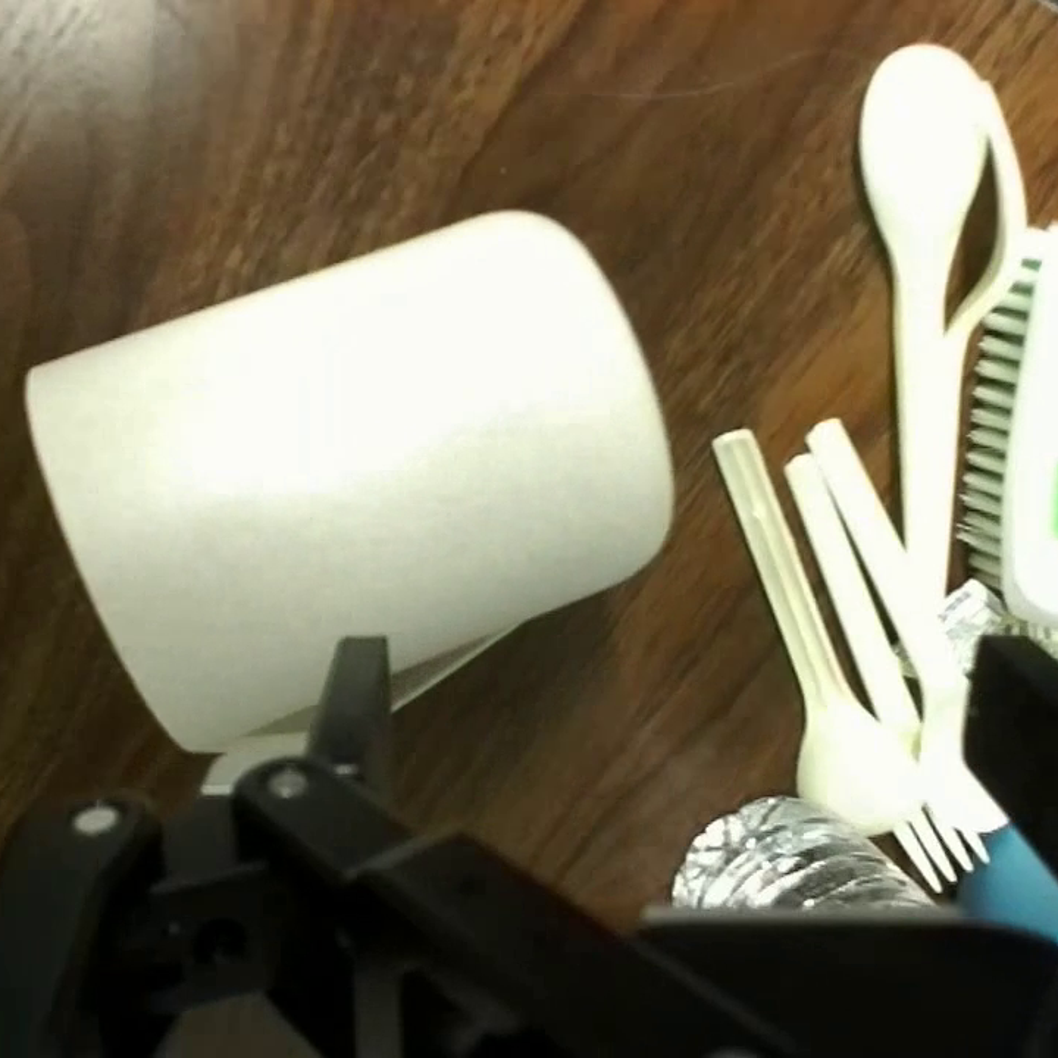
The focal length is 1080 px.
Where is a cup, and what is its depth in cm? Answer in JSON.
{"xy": [353, 457], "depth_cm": 17.7}
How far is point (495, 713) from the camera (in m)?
0.296
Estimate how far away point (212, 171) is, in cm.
22.9
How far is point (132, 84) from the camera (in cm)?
22.0
